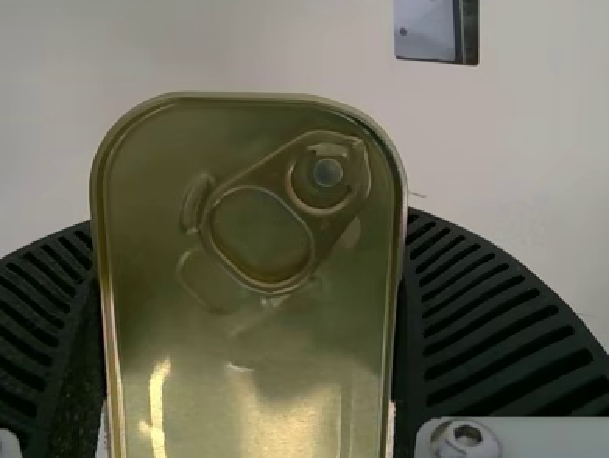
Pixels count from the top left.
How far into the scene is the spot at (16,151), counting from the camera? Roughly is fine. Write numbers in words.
Twenty-three centimetres.
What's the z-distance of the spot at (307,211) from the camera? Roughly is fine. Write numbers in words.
Eleven centimetres.
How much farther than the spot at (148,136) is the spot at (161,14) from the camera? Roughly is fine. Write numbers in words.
Fifteen centimetres.
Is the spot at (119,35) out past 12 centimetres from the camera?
Yes.
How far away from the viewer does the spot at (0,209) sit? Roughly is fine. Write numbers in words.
Twenty-three centimetres.
